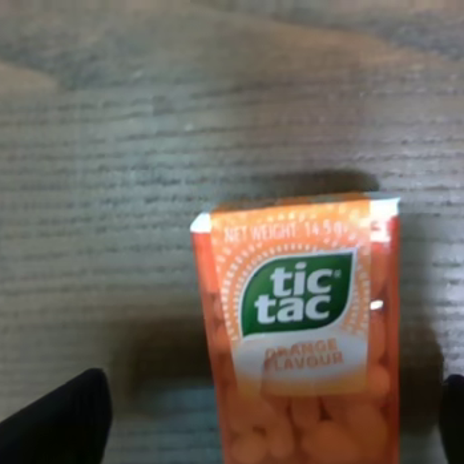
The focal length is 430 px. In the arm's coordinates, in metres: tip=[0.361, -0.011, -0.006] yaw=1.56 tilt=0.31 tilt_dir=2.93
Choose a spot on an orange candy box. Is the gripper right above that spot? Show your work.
Orange candy box: pixel (303, 333)
Going straight down, the gripper lands at: (266, 399)
Error right in the image ~ 0.007 m
Error up in the image ~ 0.021 m
Image right, in the arm's axes = (cos(yaw), sin(yaw)) = (cos(1.56), sin(1.56)) = (0.011, 1.000)
Image up, in the arm's axes = (-sin(yaw), cos(yaw)) = (-1.000, 0.011)
Move = error right * image right + error up * image up = 0.007 * (0.011, 1.000) + 0.021 * (-1.000, 0.011) = (-0.021, 0.007) m
Goal = tip + move = (0.361, -0.011) + (-0.021, 0.007) = (0.340, -0.004) m
Distance to move = sqrt((-0.021)**2 + 0.007**2) = 0.022 m
Lined up (within 0.02 m)? 0.022 >= 0.02, so no
